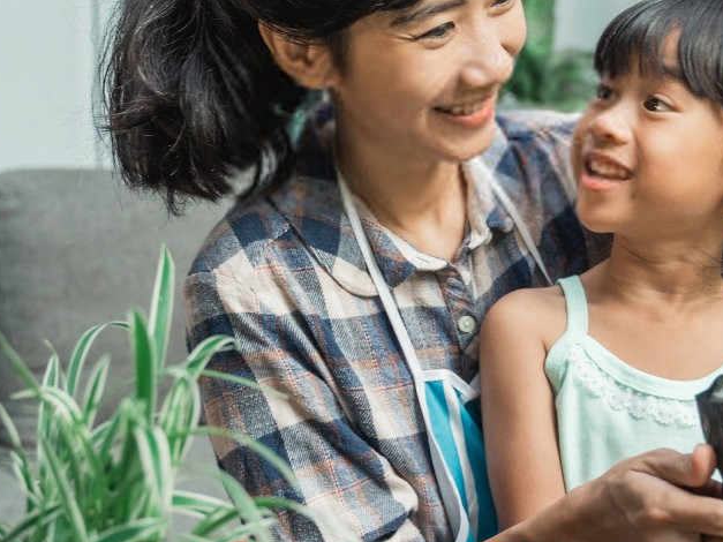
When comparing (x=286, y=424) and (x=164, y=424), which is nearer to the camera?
(x=164, y=424)

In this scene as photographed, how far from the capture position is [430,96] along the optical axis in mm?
1193

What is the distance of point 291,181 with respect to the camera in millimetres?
1369

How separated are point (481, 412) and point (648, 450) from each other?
0.22 meters

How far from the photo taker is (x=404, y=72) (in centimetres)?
119

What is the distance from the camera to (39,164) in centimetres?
375

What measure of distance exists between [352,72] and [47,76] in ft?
8.71

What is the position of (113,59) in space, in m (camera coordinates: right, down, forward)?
(-0.23, -0.20, 1.34)

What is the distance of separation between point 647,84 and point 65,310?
5.86ft

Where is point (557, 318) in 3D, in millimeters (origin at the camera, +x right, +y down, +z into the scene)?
(167, 40, 1213)

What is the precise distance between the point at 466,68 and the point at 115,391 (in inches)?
67.2

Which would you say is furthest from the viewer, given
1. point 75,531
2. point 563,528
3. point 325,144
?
point 325,144

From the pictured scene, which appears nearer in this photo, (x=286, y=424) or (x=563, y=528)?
(x=563, y=528)

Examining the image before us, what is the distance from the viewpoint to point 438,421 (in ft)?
4.14

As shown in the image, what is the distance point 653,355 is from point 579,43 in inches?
115

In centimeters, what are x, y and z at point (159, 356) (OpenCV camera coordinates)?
(-11, 5, 78)

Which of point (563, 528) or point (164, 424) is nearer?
point (164, 424)

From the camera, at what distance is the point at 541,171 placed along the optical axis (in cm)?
145

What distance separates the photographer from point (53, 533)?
760mm

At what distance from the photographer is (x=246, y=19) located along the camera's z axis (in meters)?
1.32

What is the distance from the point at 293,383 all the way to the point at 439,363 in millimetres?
146

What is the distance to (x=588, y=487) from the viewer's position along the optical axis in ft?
3.14

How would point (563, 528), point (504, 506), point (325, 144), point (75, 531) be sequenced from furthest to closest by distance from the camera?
point (325, 144), point (504, 506), point (563, 528), point (75, 531)
